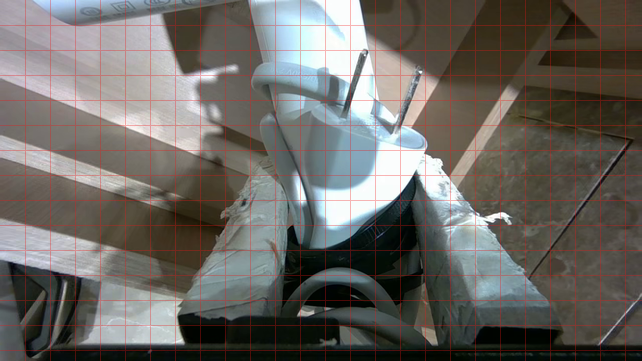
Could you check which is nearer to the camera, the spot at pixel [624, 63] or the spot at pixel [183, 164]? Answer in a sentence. In this photo, of the spot at pixel [624, 63] and the spot at pixel [183, 164], the one closer to the camera is the spot at pixel [624, 63].
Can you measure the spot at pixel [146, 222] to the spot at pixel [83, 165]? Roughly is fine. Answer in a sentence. The distance separating the spot at pixel [146, 222] and the spot at pixel [83, 165] is roughly 73 millimetres.
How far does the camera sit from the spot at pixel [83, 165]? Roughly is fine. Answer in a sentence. The camera sees the spot at pixel [83, 165] at a depth of 267 millimetres.
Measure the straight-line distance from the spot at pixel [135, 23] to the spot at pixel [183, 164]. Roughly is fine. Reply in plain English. Straight-line distance, the spot at pixel [135, 23] to the spot at pixel [183, 164]: 153 millimetres.
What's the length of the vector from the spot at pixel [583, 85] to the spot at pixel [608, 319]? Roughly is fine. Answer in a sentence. From the spot at pixel [583, 85] to the spot at pixel [608, 319] it is 224 millimetres.
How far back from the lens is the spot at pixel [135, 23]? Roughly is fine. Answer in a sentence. The distance from the camera to the spot at pixel [135, 23] is 333 millimetres.
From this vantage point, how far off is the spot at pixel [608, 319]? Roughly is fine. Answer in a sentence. The distance from the camera to the spot at pixel [608, 319] is 270 millimetres.
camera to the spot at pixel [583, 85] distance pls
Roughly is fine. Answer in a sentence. Looking through the camera, the spot at pixel [583, 85] is about 328 millimetres away.
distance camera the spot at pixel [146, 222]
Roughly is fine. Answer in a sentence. The camera is separated from the spot at pixel [146, 222] by 264 millimetres.
